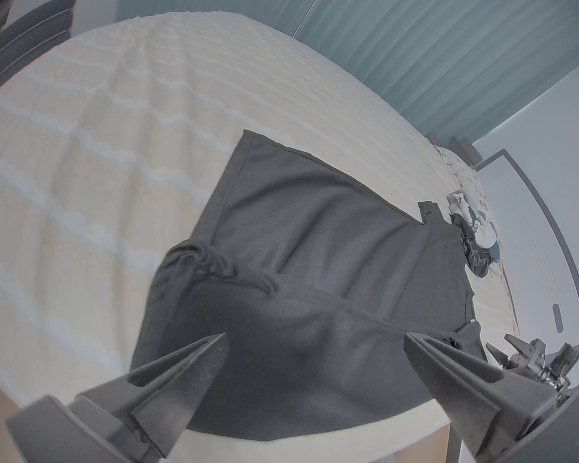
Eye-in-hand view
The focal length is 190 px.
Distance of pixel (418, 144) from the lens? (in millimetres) Maybe 812 millimetres.
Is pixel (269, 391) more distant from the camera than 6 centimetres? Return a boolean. True
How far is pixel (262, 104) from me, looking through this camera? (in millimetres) 305 millimetres or so.
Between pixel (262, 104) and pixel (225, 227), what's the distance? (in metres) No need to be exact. Roughly 0.25 metres.
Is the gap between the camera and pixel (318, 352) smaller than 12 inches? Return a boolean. True
